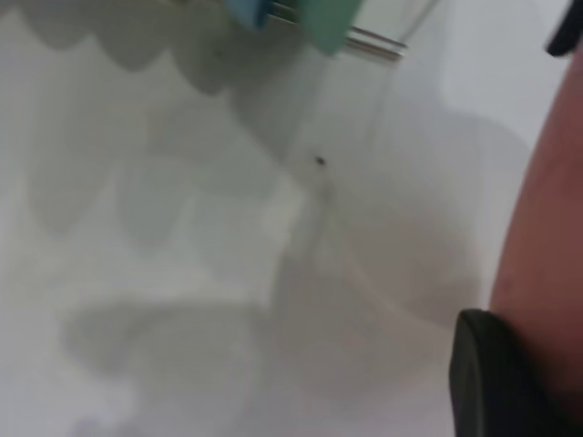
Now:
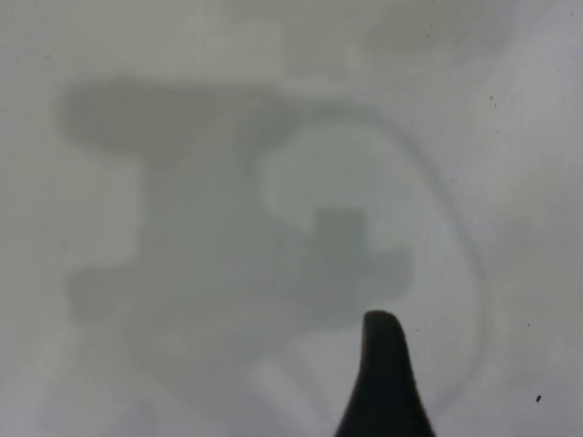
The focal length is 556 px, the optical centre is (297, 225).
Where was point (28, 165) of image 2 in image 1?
out of view
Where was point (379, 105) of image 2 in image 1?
[271, 363]
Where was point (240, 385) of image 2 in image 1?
out of view
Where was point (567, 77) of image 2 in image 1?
[425, 283]
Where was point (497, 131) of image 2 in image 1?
[383, 348]
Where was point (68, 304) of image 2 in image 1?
out of view
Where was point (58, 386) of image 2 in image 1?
out of view
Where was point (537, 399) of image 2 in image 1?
out of view
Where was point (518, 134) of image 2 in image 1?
[403, 344]
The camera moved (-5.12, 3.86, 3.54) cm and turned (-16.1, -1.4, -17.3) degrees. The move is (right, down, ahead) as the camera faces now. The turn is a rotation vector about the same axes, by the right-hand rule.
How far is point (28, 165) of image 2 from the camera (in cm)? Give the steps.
In image 1: out of view, so can't triangulate
Depth by eye ≈ 22.7 cm
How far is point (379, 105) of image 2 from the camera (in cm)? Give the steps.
In image 1: (271, 363)
Lens distortion: small
Corrected for the turn = (271, 363) rotated by (16.1, 1.4, 17.3) degrees = (269, 195)
Shift in x = 269 − 379 = -110 px
Pixels from centre = 269 − 297 = -28 px
Depth = (focal length × move right − pixels from centre × move ahead) / shift = (556 × (-5.12) − (-28) × 3.54) / (-110) = (-2846.72 − (-99.12)) / (-110) = -2747.6 / (-110) = 25.0 cm
